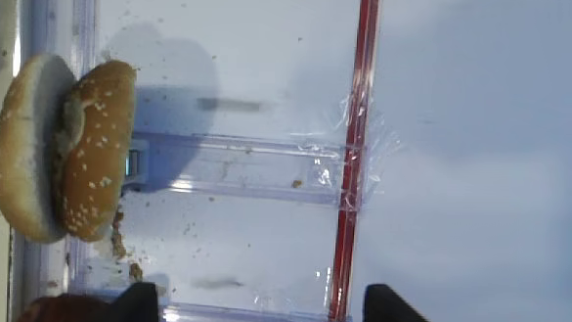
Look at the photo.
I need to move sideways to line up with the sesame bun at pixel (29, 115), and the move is 92 mm left.
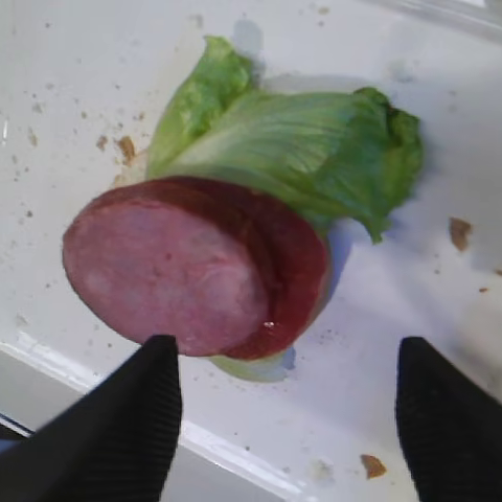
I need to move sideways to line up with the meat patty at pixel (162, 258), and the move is 36 mm left.
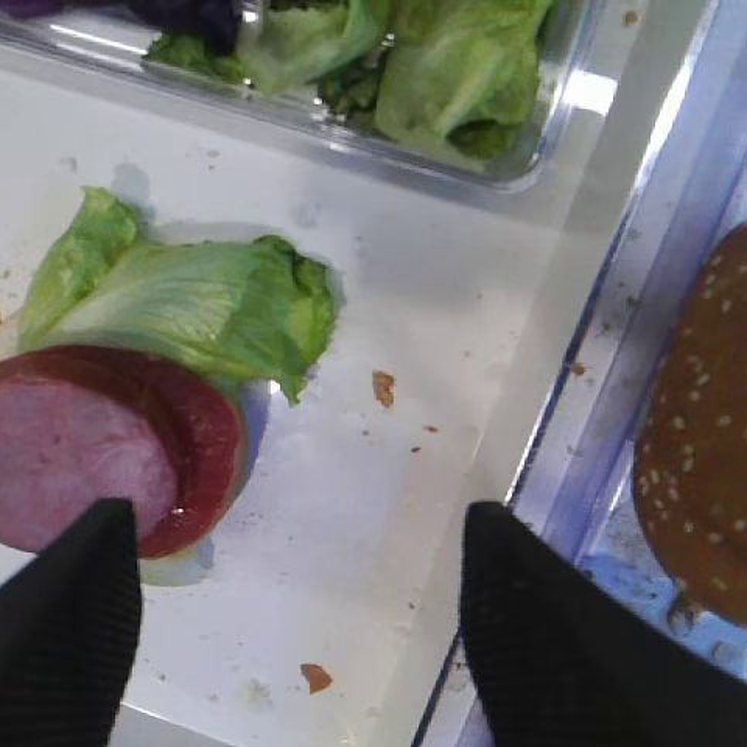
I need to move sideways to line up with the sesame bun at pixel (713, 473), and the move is 78 mm right.
